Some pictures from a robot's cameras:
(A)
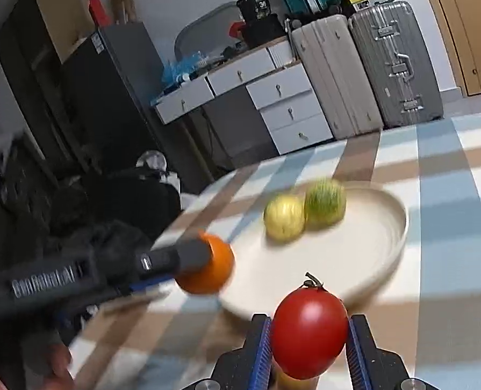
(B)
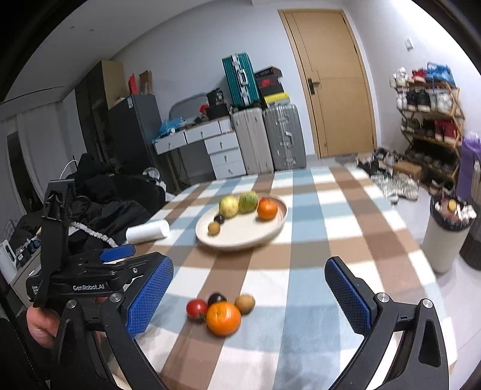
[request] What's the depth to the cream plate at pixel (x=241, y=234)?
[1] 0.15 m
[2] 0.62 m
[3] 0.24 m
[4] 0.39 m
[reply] [4]
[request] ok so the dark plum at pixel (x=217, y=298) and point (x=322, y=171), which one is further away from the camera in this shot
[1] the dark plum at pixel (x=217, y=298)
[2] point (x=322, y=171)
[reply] [2]
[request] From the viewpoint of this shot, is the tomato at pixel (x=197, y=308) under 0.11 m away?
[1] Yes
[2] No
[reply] [2]
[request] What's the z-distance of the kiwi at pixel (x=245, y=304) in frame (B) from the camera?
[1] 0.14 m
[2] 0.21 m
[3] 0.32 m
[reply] [2]
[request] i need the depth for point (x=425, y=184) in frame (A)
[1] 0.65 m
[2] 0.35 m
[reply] [2]
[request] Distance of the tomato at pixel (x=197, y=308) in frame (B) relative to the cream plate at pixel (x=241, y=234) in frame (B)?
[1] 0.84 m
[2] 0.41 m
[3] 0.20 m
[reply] [3]
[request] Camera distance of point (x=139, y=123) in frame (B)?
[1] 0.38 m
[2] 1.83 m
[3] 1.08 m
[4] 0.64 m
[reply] [2]
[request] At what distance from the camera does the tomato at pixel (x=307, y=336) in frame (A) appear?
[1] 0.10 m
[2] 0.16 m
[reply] [1]
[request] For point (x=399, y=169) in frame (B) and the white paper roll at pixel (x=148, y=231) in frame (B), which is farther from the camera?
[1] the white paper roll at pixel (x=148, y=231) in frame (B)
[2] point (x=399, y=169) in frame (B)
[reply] [2]
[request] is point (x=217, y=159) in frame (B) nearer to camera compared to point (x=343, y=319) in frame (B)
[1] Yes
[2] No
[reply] [2]
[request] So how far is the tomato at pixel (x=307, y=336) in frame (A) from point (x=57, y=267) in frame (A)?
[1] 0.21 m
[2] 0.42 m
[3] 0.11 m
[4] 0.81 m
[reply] [3]
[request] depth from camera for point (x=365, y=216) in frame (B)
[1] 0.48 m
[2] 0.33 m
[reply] [2]
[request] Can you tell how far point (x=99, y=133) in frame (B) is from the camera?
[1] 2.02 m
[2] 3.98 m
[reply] [1]
